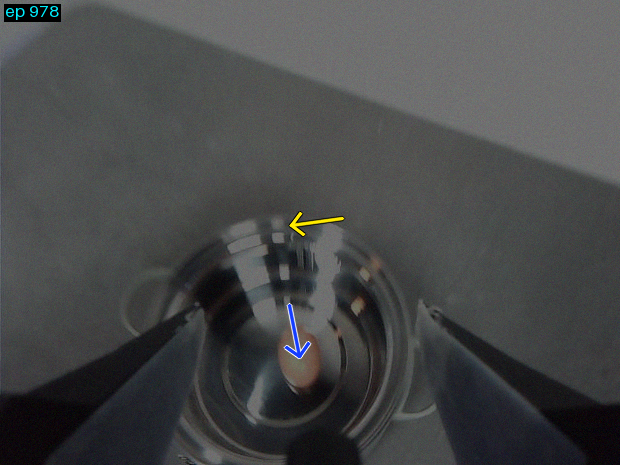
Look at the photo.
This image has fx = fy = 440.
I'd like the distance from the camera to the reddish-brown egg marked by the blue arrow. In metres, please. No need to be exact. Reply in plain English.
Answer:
The z-distance from the camera to the reddish-brown egg marked by the blue arrow is 0.44 m.
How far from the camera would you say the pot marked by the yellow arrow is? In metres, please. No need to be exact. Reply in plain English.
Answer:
Seen from the camera, the pot marked by the yellow arrow lies at a depth of 0.43 m.
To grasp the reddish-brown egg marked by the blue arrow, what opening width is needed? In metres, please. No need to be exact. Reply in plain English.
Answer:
The width across the reddish-brown egg marked by the blue arrow works out to 0.04 m.
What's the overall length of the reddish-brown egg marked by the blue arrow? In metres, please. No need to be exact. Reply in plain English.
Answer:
In real life, the reddish-brown egg marked by the blue arrow is about 0.07 m long.
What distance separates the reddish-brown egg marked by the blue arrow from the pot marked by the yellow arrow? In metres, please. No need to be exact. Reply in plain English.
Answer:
The real-world distance between the reddish-brown egg marked by the blue arrow and the pot marked by the yellow arrow is approximately 0.13 m.
